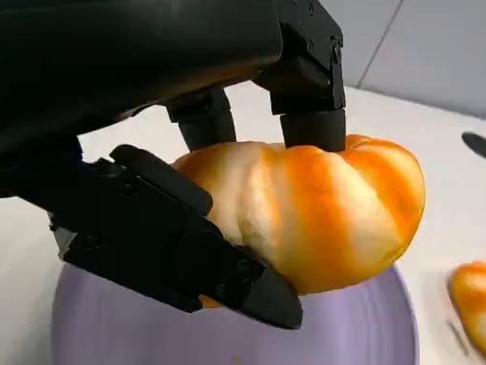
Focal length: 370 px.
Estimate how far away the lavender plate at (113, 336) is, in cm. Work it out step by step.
Actual size ≈ 18.3 cm
Edge pixels: (53, 324), (414, 324)
Size in the image = 414 − 53 = 361 px
Distance from the camera = focal length × actual size / size in the image = 370 × 18.3 / 361 = 18.8 cm
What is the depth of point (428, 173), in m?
0.36
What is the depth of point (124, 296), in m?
0.19
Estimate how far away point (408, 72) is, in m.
0.43
